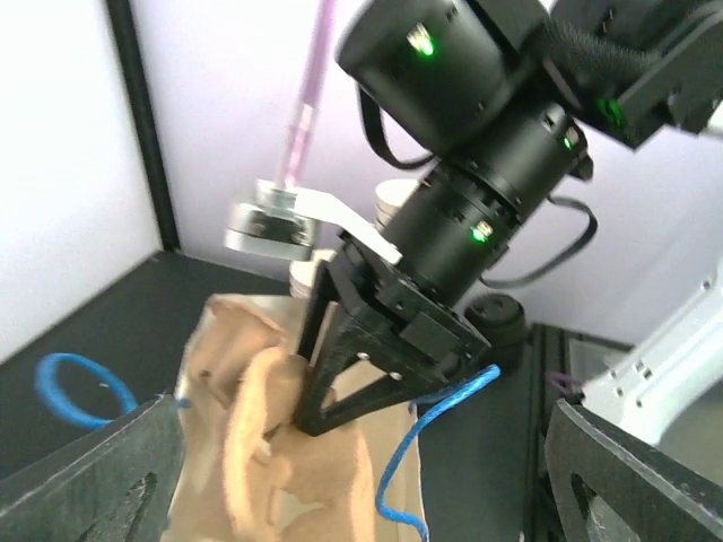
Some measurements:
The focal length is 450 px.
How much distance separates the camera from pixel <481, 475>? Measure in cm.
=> About 52.7 centimetres.
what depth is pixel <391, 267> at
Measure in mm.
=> About 207 millimetres.
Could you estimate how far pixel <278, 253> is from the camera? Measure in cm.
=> About 20.1 centimetres.
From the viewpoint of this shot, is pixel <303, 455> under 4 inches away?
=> No.
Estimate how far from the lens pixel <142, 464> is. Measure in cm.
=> About 7.9 centimetres.
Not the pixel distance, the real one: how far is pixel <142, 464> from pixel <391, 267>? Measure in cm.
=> About 14.3 centimetres.
